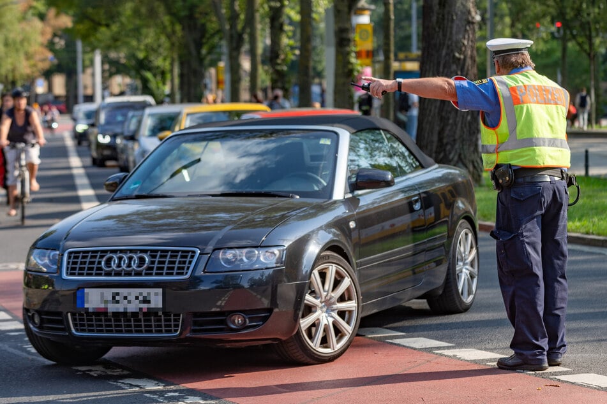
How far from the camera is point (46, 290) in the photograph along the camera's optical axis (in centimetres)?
644

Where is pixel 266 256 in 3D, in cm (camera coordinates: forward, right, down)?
(620, -20, 29)

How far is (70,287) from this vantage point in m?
6.30

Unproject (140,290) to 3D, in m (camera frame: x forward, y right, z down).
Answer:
(6.14, -0.85, 0.47)

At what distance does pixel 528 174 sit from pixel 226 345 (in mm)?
1861

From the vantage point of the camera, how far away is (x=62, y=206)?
19.6 m

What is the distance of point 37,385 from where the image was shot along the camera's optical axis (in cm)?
634

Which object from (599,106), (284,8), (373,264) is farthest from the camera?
(599,106)

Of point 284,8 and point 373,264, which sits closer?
point 373,264

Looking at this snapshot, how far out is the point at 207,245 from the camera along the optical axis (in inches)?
243

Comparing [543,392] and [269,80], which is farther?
[269,80]

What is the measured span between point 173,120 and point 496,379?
15774 millimetres

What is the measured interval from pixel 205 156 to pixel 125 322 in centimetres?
176

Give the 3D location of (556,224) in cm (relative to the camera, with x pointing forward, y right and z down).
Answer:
(637, 137, 12)

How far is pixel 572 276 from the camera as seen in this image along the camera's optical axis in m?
10.3

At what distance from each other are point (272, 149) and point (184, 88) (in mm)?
43689

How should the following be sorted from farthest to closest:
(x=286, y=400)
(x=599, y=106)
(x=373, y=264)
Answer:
1. (x=599, y=106)
2. (x=373, y=264)
3. (x=286, y=400)

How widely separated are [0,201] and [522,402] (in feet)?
53.6

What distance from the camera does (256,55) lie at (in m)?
34.8

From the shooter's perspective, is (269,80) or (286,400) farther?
(269,80)

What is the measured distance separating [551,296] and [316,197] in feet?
5.06

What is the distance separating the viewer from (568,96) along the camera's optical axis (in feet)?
21.2

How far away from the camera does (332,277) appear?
660 centimetres
